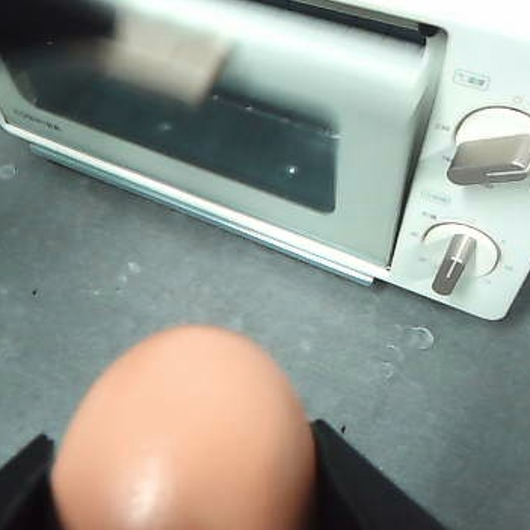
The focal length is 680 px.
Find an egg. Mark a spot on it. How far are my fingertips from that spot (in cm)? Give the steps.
Where the fingertips would meet: pixel (182, 449), depth ≈ 12.3 cm
Egg: pixel (183, 476), depth ≈ 9.0 cm
Ahead = object depth - fingertip depth = 9.0 - 12.3 = -3.3 cm
Right of the fingertips ≈ 0.0 cm
Down from the fingertips ≈ -0.5 cm
Straight-line distance = √(ahead² + right² + down²) = √((-3.3)² + 0.0² + (-0.5)²) = 3.3 cm
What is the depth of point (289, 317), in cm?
41.7
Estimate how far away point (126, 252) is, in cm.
45.8
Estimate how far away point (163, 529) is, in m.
0.088
